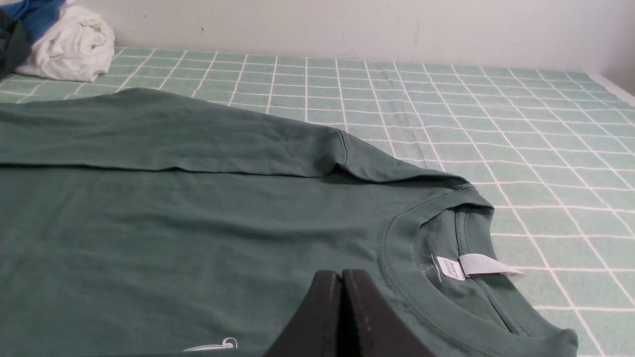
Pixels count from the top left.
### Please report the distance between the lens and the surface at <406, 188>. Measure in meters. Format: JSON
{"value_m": 0.425}

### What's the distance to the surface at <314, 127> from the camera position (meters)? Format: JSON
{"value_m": 0.486}

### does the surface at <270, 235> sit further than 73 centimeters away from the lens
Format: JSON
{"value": false}

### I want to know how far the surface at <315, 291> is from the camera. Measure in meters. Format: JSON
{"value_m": 0.100}

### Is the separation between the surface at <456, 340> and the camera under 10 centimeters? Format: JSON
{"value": false}

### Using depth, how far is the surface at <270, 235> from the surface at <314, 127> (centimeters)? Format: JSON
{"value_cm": 16.8}

